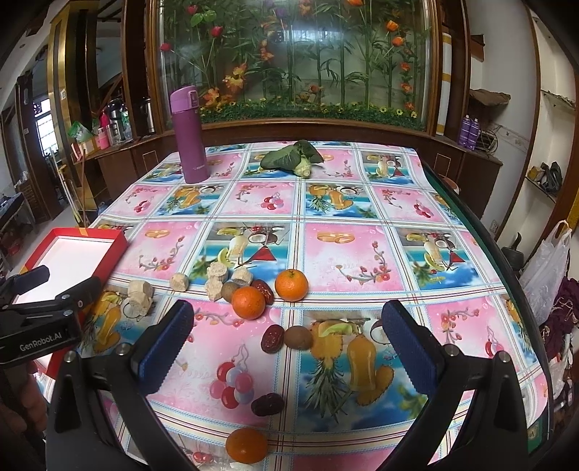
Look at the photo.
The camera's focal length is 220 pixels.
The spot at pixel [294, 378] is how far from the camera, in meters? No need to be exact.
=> about 0.17 m
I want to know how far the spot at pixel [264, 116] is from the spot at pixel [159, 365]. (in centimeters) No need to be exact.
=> about 141 cm
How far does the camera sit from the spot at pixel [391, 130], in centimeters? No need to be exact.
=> about 111 cm
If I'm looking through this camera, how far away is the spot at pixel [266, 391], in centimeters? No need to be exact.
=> about 16 cm
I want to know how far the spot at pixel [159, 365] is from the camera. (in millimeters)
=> about 64 mm
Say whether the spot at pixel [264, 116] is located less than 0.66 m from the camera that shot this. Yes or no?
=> no
